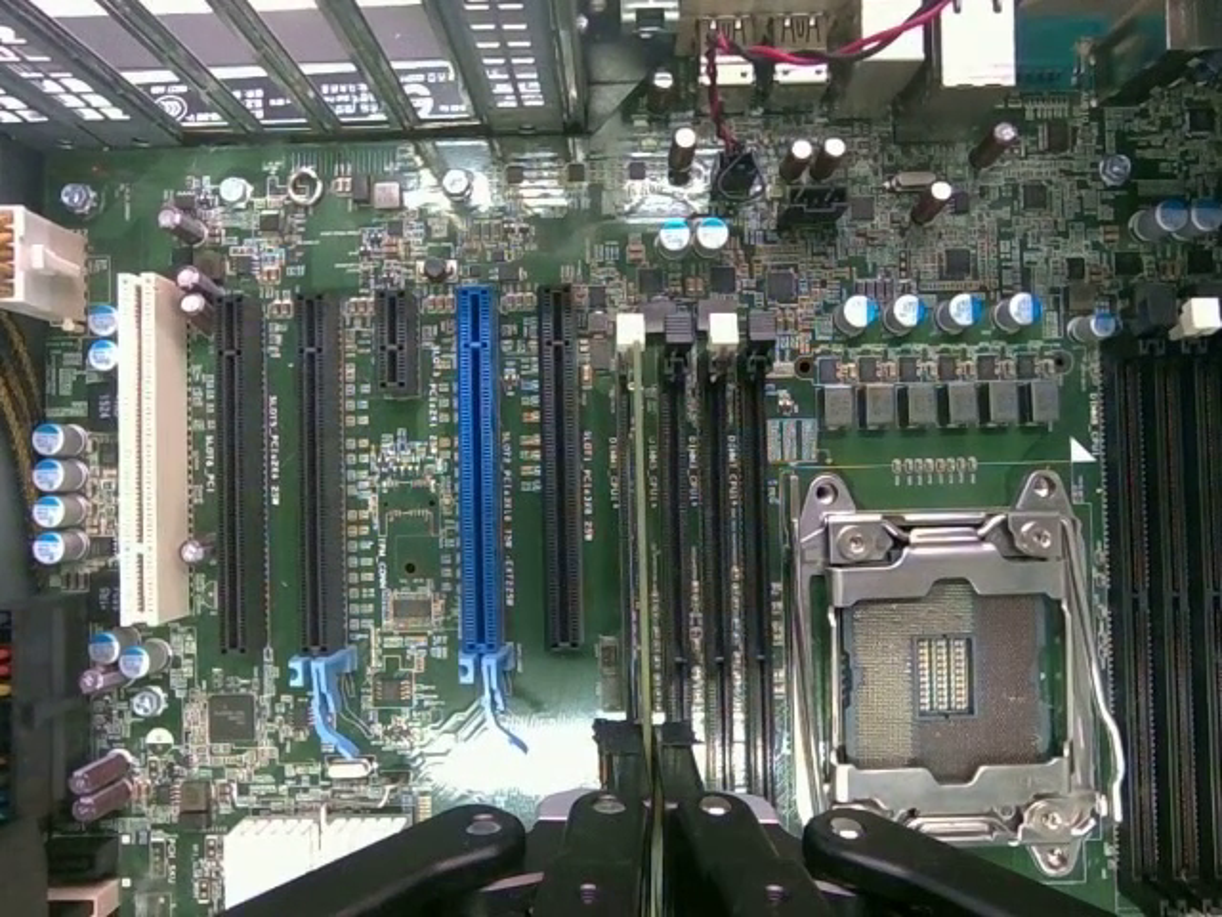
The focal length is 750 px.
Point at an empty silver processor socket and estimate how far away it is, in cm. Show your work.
Position in the image: (946, 671)
Endpoints: (794, 679), (1098, 670)
Size in the image = sqrt((1098 - 794)^2 + (679 - 670)^2) = 304 px
Actual size: about 7.7 cm
Depth = focal length * actual size / size in the image = 750 * 7.7 / 304 = 19.0 cm
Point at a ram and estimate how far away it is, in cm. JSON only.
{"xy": [636, 533], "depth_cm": 19.0}
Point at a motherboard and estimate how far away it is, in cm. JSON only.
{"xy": [400, 533], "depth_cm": 19.4}
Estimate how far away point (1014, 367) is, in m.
0.192
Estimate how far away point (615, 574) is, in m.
0.193
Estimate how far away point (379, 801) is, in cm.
19.1
